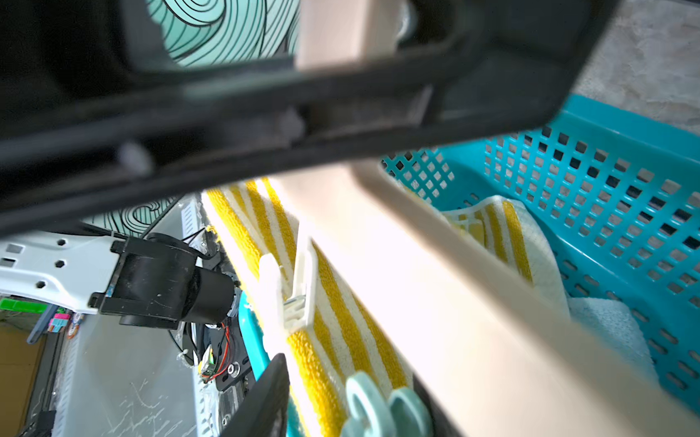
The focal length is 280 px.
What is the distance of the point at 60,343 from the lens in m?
0.63

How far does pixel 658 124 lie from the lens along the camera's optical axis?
139mm

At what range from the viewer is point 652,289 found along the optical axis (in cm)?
19.0

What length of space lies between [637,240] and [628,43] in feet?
0.65

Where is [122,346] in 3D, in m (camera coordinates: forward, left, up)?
(0.494, 0.401, -0.209)

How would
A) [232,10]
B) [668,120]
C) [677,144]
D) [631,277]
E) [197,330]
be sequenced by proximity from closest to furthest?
[677,144] → [631,277] → [668,120] → [197,330] → [232,10]

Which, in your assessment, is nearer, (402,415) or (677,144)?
(402,415)

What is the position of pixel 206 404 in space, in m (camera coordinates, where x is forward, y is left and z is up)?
(0.349, 0.177, -0.213)

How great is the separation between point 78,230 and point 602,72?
1.693ft

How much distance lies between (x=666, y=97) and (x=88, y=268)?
1.693 feet

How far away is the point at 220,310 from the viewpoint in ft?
1.19

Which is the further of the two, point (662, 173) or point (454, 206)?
point (454, 206)

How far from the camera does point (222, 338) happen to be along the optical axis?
1.205 ft

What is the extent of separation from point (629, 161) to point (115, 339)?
2.375 feet

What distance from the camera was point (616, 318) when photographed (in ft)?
0.58

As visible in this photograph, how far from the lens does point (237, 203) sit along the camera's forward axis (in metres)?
0.15

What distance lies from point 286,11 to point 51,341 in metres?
0.86

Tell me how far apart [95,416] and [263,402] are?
0.61m

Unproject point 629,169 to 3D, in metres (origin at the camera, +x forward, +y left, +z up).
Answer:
(0.155, -0.153, 0.026)

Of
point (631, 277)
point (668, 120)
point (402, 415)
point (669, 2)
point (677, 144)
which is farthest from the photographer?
point (669, 2)

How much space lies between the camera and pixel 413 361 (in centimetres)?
3.7

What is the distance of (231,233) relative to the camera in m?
0.14

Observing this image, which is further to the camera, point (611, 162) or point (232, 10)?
point (232, 10)
